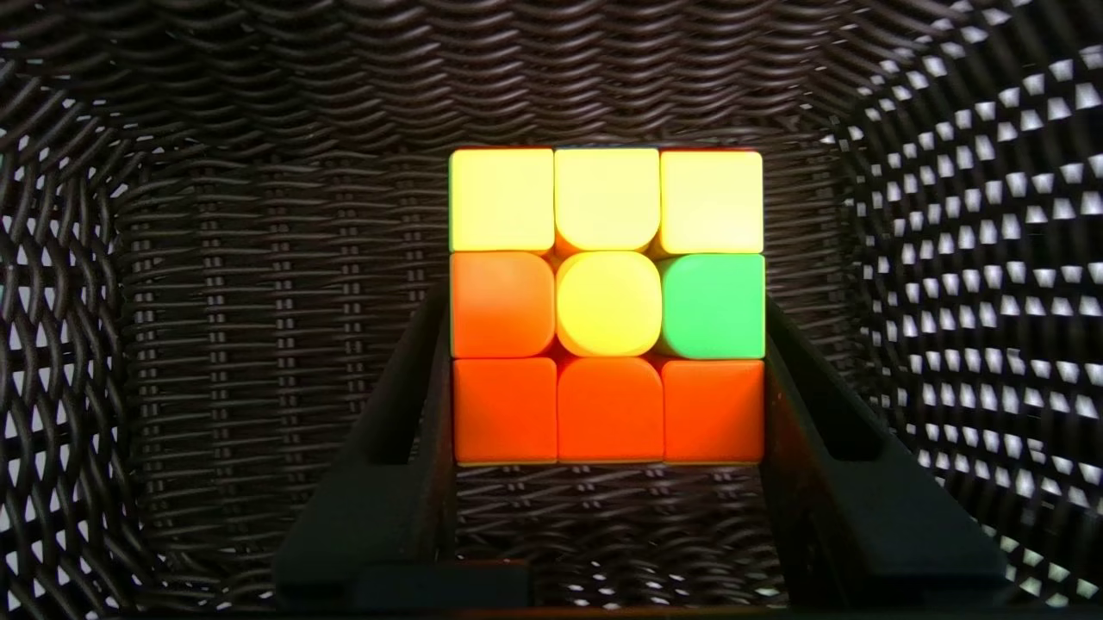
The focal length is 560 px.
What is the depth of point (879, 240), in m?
0.179
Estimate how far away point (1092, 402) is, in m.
0.121
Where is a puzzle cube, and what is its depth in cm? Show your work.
Position in the image: (607, 177)
Edge pixels: (555, 202), (658, 200)
Span in the image = sqrt((658 - 555)**2 + (202 - 200)**2) = 103 px
True span ~ 2.0 cm
Depth = focal length * true span / span in the image = 560 * 2.0 / 103 = 10.9 cm
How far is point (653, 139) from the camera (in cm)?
18.8
